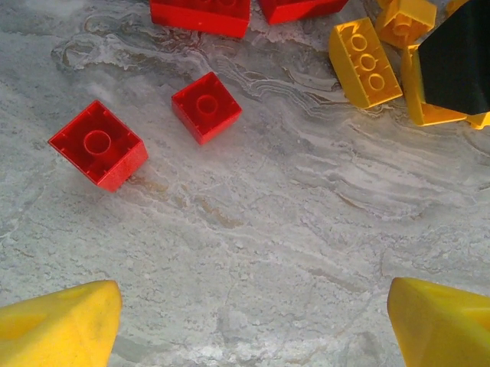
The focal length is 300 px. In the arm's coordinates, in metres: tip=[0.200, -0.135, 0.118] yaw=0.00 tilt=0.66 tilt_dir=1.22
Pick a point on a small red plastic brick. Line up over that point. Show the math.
Small red plastic brick: at (96, 141)
Spot straight below the gripper: (211, 265)
Gap right in the image ≈ -0.065 m
Gap up in the image ≈ 0.067 m
Image right, in the arm's axes = (cos(yaw), sin(yaw)) = (cos(0.00), sin(0.00)) = (1.000, 0.000)
Image up, in the arm's axes = (-sin(yaw), cos(yaw)) = (0.000, 1.000)
Move = gap right * image right + gap up * image up = -0.065 * (1.000, 0.000) + 0.067 * (0.000, 1.000) = (-0.065, 0.067) m
Target = tip + move = (0.200, -0.135) + (-0.065, 0.067) = (0.135, -0.068) m
Length of the move = sqrt((-0.065)^2 + 0.067^2) = 0.093 m
Lined up already (within 0.02 m)? 0.093 >= 0.02, so no
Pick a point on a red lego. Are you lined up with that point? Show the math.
Red lego: at (218, 17)
Spot straight below the gripper: (211, 265)
Gap right in the image ≈ -0.001 m
Gap up in the image ≈ 0.160 m
Image right, in the arm's axes = (cos(yaw), sin(yaw)) = (cos(0.00), sin(0.00)) = (1.000, 0.000)
Image up, in the arm's axes = (-sin(yaw), cos(yaw)) = (0.000, 1.000)
Move = gap right * image right + gap up * image up = -0.001 * (1.000, 0.000) + 0.160 * (0.000, 1.000) = (-0.001, 0.160) m
Target = tip + move = (0.200, -0.135) + (-0.001, 0.160) = (0.199, 0.025) m
Length of the move = sqrt((-0.001)^2 + 0.160^2) = 0.160 m
Lined up (within 0.02 m)? 0.160 >= 0.02, so no
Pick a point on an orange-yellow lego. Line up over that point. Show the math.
Orange-yellow lego: at (366, 76)
Spot straight below the gripper: (211, 265)
Gap right in the image ≈ 0.108 m
Gap up in the image ≈ 0.133 m
Image right, in the arm's axes = (cos(yaw), sin(yaw)) = (cos(0.00), sin(0.00)) = (1.000, 0.000)
Image up, in the arm's axes = (-sin(yaw), cos(yaw)) = (0.000, 1.000)
Move = gap right * image right + gap up * image up = 0.108 * (1.000, 0.000) + 0.133 * (0.000, 1.000) = (0.108, 0.133) m
Target = tip + move = (0.200, -0.135) + (0.108, 0.133) = (0.308, -0.002) m
Length of the move = sqrt(0.108^2 + 0.133^2) = 0.171 m
Lined up already (within 0.02 m)? 0.171 >= 0.02, so no
